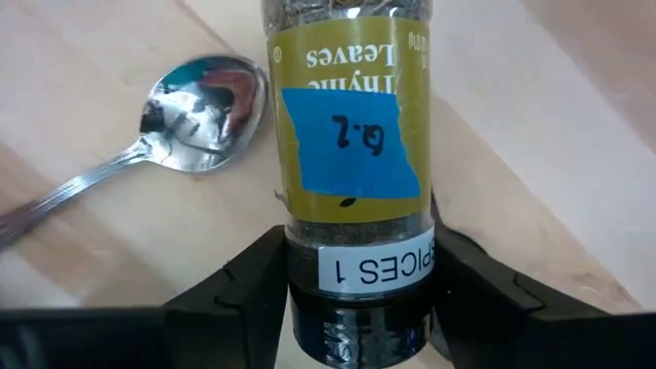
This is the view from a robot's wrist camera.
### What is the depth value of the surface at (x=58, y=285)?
0.151 m.

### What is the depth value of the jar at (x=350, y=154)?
0.075 m.

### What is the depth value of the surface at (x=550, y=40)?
0.124 m.

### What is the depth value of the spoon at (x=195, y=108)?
0.114 m.

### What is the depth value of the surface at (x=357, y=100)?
0.072 m.

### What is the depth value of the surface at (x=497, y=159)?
0.134 m.

